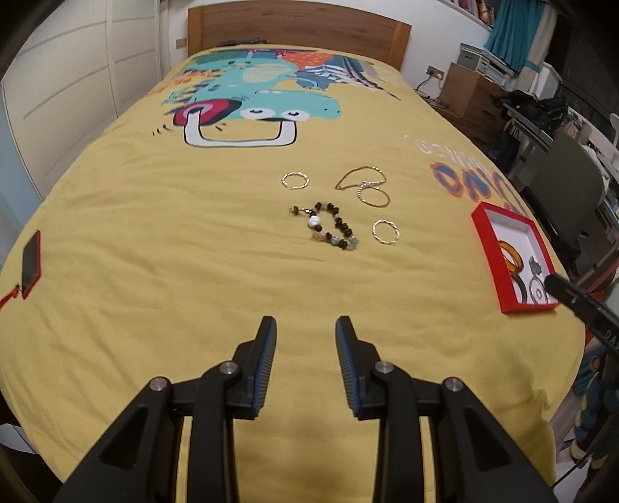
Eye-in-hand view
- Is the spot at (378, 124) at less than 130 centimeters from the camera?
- yes
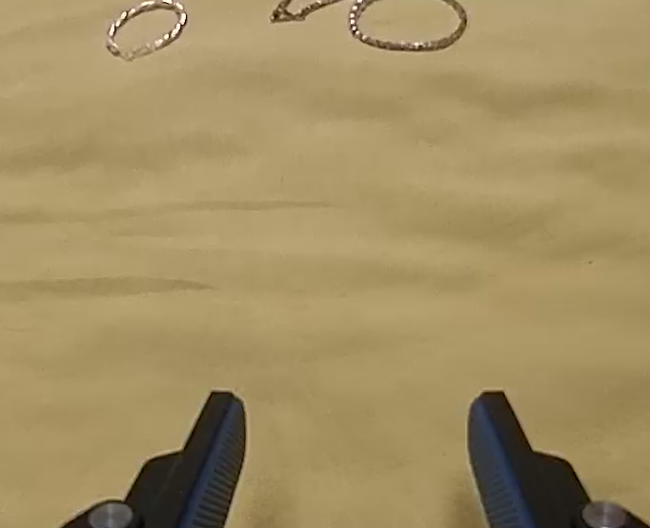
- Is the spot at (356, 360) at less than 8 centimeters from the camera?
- no
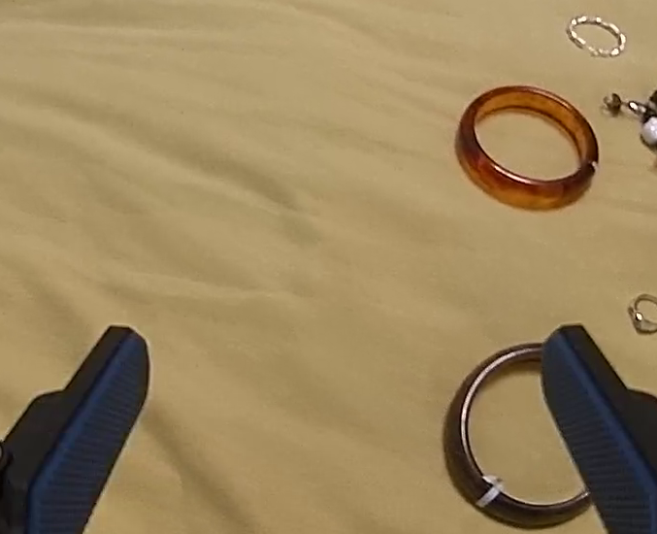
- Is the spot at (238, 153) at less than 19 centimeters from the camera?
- no
